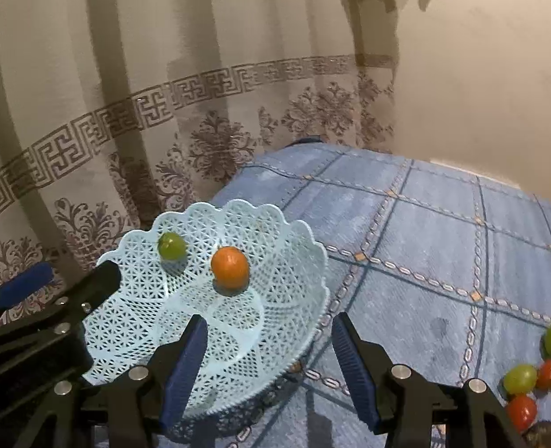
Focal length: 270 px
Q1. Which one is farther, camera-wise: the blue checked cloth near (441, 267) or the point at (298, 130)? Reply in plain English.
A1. Ranking the blue checked cloth near (441, 267) and the point at (298, 130) by depth, the farther comes out as the point at (298, 130).

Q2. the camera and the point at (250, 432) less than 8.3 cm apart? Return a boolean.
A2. False

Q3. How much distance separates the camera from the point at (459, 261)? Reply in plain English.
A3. The point at (459, 261) lies at roughly 23.6 cm from the camera.

